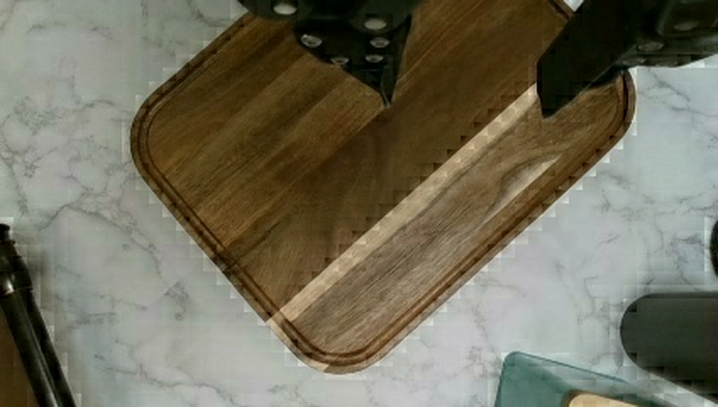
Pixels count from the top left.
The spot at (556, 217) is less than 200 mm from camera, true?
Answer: no
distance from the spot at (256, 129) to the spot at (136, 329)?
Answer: approximately 208 mm
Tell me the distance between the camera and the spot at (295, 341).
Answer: approximately 450 mm
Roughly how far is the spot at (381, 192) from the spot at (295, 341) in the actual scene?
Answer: approximately 149 mm
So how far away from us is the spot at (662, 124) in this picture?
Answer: approximately 478 mm
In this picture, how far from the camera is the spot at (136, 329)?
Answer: approximately 467 mm
